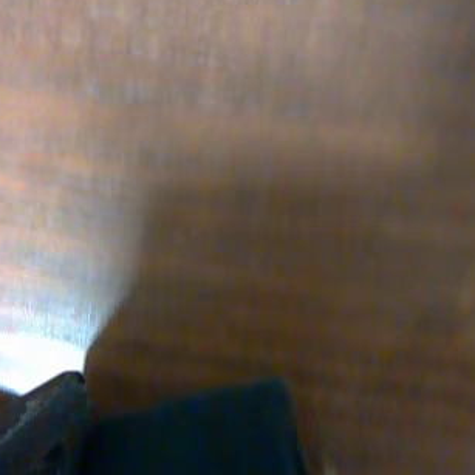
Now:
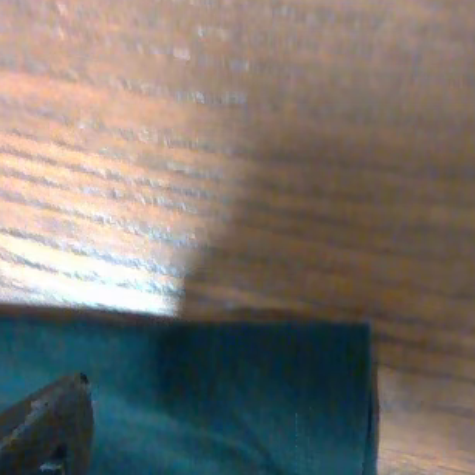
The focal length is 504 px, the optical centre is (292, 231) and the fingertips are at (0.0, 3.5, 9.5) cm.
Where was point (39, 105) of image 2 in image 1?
out of view
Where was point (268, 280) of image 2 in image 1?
[189, 319]
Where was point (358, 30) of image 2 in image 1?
[290, 8]
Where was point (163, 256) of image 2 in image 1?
[55, 293]
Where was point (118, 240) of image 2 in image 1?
out of view
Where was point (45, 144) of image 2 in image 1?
out of view
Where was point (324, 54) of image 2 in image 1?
[251, 38]
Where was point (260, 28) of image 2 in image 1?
[173, 7]
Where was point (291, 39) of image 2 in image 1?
[210, 17]
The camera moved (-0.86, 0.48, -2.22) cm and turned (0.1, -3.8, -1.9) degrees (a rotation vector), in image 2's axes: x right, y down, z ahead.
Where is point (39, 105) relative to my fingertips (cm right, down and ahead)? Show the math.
In image 1: out of view, so can't triangulate
Depth by eye ≈ 12.4 cm
Right of the camera = (x − centre x) × depth ÷ focal length = (39 − 292) × 12.4 ÷ 504 = -6.2 cm
Down from the camera = (y − centre y) × depth ÷ focal length = (105 − 231) × 12.4 ÷ 504 = -3.1 cm
Offset = (right, down, depth) − fingertips = (-6.2, -3.1, 12.4) − (0.0, 3.5, 9.5) = (-6.2, -6.6, 2.9) cm
If I closed now, would that point be between the fingertips? no
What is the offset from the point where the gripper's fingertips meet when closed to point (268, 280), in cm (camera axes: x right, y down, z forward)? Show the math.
In image 1: (189, 319)
Lens distortion: small
Corrected for the turn = (189, 319) rotated by (-0.1, 3.8, 1.9) degrees = (221, 316)
Shift in x = 221 − 268 = -47 px
Pixels from centre = 221 − 292 = -71 px
Depth = (focal length × move right − pixels from centre × move ahead) ÷ shift = (504 × (-0.86) − (-71) × (-2.22)) ÷ (-47) = (-433.44 − 157.62) ÷ (-47) = -591.06 ÷ (-47) = 12.6 cm
Right of the camera = (x − centre x) × depth ÷ focal length = (268 − 292) × 12.6 ÷ 504 = -0.6 cm
Down from the camera = (y − centre y) × depth ÷ focal length = (280 − 231) × 12.6 ÷ 504 = 1.2 cm
Offset = (right, down, depth) − fingertips = (-0.6, 1.2, 12.6) − (0.0, 3.5, 9.5) = (-0.6, -2.3, 3.1) cm
If I closed now, would that point be between the fingertips? no
